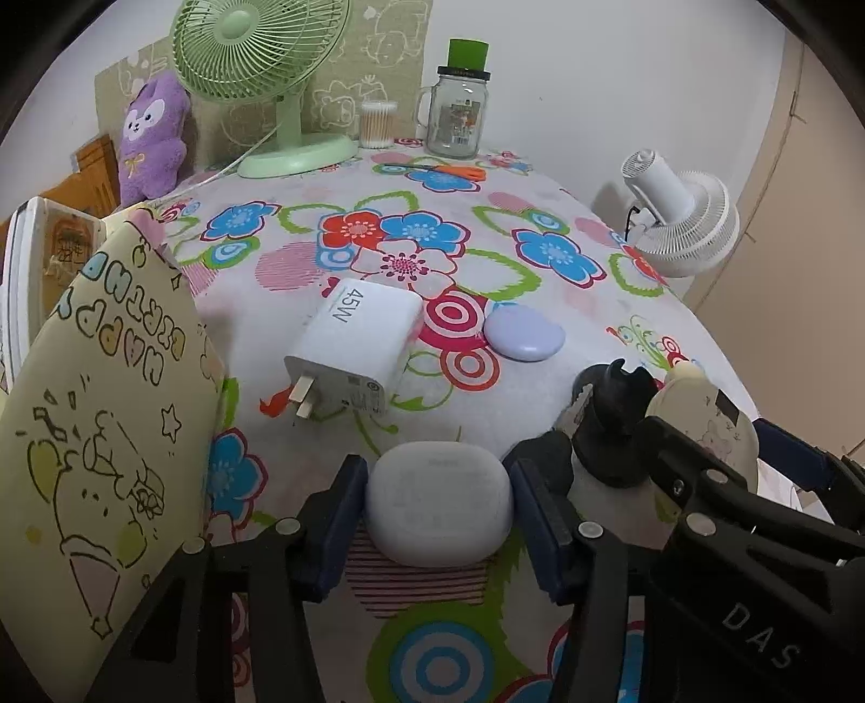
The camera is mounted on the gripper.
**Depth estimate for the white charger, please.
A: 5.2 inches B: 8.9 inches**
A

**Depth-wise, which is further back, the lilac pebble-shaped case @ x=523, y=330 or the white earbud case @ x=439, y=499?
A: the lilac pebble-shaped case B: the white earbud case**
A

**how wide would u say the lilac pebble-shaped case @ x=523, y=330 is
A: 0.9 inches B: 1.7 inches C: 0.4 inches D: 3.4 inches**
B

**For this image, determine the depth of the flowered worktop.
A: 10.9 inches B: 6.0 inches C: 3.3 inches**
A

